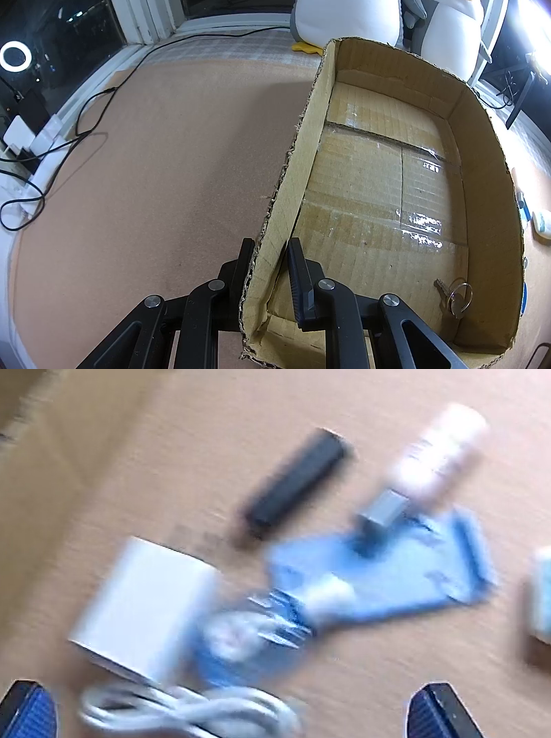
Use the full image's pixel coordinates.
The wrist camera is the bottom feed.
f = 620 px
Give me the width of the white charger at (x=141, y=605), please. Tell me briefly.
Answer:
That'd be about 4.0 cm.
Can you tell how far the small pink-white bottle at (x=425, y=465) is from the camera? Tell me briefly.
Answer:
Looks like 22.7 cm.
Where along the depth axis is the white charger at (x=141, y=605), counting from the camera? Tell me briefly.
Answer:
The depth is 21.4 cm.
Please tell me the depth of the black stick at (x=295, y=480) as seen from the camera. Tell me briefly.
Answer:
The camera is 24.2 cm from the black stick at (x=295, y=480).
